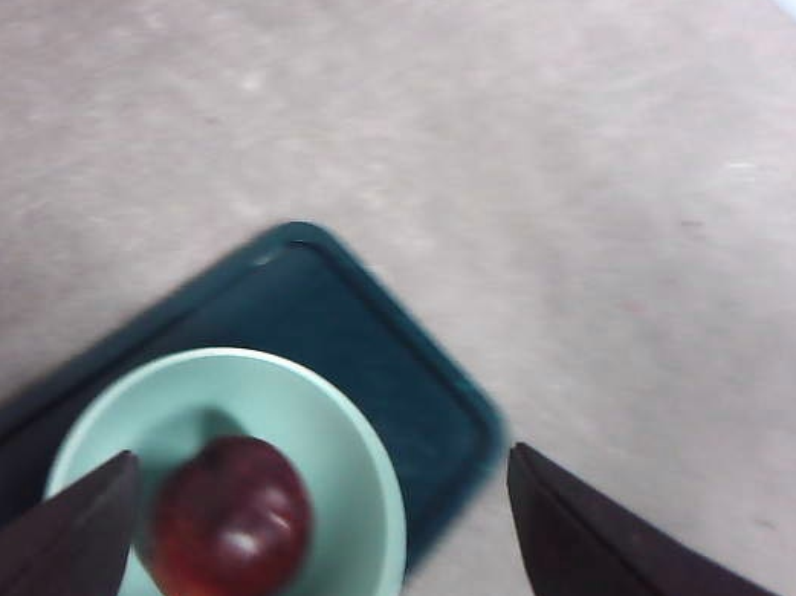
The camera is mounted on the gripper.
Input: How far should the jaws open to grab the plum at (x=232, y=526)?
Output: The plum at (x=232, y=526) is approximately 64 mm in width.
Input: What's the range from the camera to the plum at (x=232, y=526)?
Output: The photo places the plum at (x=232, y=526) at a depth of 251 mm.
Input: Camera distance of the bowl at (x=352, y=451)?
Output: Looking through the camera, the bowl at (x=352, y=451) is about 276 mm away.
